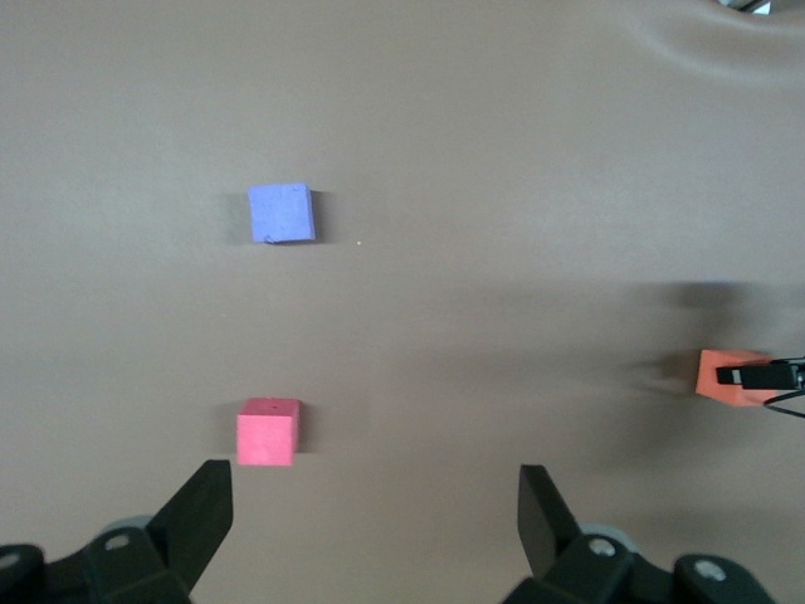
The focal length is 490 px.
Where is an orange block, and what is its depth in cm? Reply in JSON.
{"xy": [733, 395], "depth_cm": 58.7}
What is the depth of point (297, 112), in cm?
55.8
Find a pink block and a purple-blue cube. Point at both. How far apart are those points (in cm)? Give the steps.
Pink block: pixel (267, 420), depth ≈ 54.3 cm
Purple-blue cube: pixel (281, 206), depth ≈ 51.6 cm
Gap in the image plane ≈ 23.4 cm
Depth gap = 54.3 - 51.6 = 2.7 cm
Straight-line distance = √(gap in the image plane² + depth gap²) = √(23.4² + 2.7²) = 23.6 cm
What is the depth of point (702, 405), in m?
0.660
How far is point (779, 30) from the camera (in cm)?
60.5
